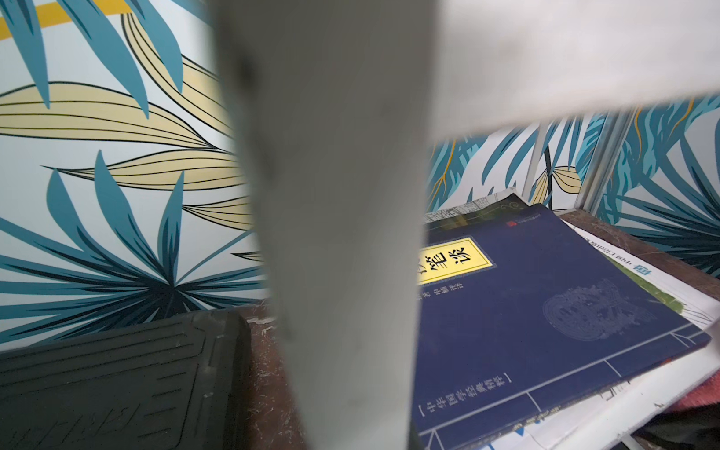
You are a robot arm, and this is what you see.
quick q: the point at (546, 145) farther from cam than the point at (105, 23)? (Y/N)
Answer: Y.
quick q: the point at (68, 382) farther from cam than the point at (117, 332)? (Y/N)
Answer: N.
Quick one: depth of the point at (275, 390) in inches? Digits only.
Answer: 14.1
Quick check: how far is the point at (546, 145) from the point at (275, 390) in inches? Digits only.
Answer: 25.8
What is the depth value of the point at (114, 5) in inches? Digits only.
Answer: 12.2
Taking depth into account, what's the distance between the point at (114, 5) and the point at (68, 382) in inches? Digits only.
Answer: 13.9
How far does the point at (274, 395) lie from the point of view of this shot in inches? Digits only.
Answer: 13.9
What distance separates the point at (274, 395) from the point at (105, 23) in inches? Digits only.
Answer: 16.2
